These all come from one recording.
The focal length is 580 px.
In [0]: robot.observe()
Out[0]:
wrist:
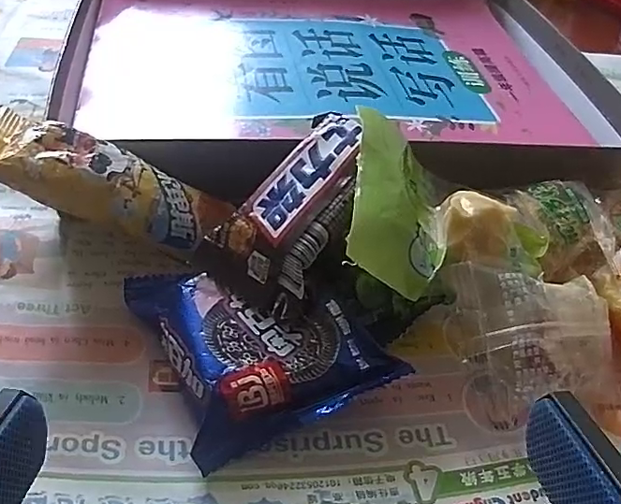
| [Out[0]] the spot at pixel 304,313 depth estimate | 182 millimetres |
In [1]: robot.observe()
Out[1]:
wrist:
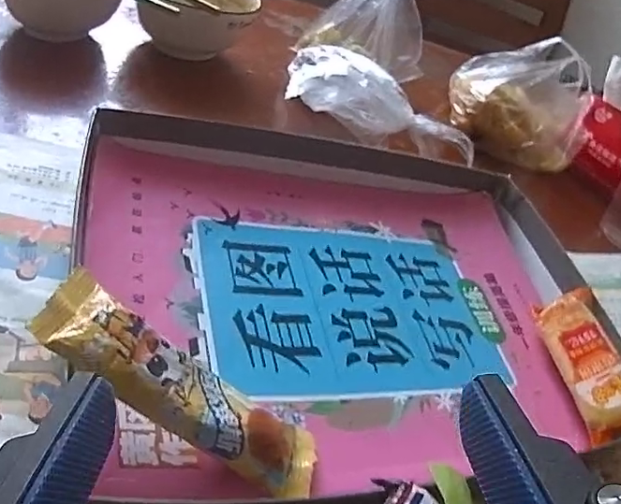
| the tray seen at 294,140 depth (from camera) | 362 millimetres |
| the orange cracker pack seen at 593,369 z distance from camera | 296 millimetres |
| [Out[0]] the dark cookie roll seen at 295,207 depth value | 184 millimetres |
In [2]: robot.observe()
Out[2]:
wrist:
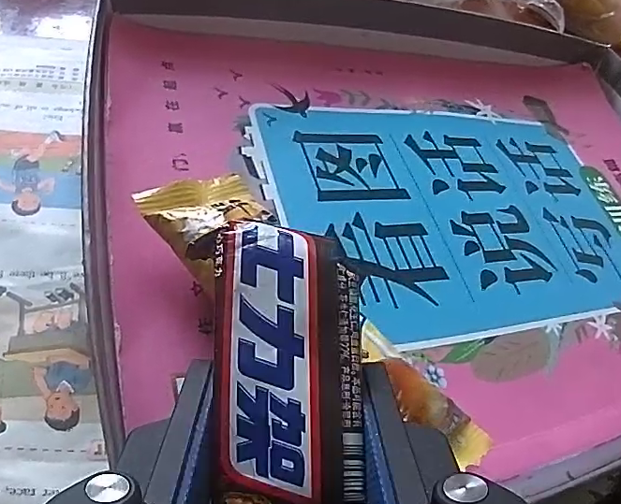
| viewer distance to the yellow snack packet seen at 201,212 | 155 millimetres |
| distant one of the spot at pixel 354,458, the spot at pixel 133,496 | The spot at pixel 354,458 |
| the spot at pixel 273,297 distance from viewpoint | 112 millimetres |
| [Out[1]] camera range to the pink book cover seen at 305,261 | 318 millimetres |
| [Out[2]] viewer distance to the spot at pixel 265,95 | 235 millimetres |
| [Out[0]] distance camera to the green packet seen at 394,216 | 179 millimetres |
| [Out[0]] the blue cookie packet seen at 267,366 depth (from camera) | 170 millimetres |
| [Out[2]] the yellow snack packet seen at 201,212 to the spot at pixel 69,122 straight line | 97 millimetres |
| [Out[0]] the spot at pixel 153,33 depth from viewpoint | 323 millimetres |
